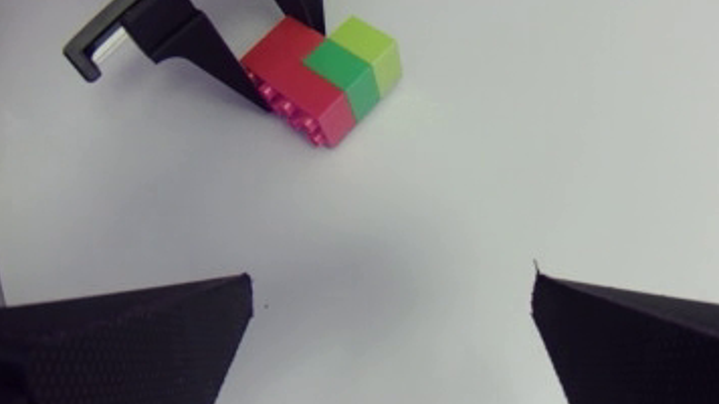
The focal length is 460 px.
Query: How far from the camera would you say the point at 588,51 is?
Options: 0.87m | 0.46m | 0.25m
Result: 0.25m
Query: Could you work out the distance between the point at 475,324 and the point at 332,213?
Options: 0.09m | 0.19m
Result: 0.09m
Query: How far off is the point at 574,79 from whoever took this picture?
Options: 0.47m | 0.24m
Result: 0.24m
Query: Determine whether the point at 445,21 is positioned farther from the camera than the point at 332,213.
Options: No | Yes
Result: Yes
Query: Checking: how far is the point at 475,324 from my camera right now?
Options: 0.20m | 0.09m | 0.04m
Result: 0.20m
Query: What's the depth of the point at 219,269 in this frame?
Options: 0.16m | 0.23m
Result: 0.23m
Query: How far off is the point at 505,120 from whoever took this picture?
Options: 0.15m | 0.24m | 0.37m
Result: 0.24m
